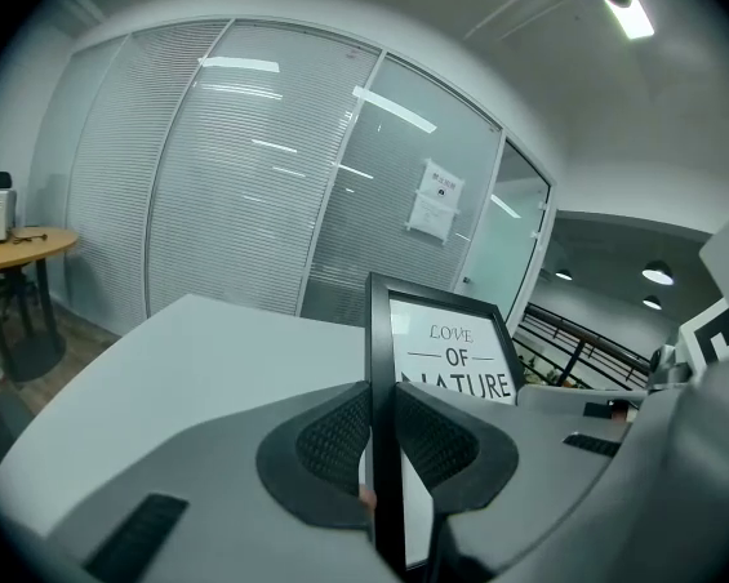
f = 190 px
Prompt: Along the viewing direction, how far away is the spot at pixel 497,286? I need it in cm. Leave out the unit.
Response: 184.2

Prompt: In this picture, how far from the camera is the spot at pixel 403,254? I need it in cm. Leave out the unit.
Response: 134.1

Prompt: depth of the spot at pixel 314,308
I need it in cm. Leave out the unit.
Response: 131.4

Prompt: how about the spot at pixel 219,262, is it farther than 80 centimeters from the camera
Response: yes

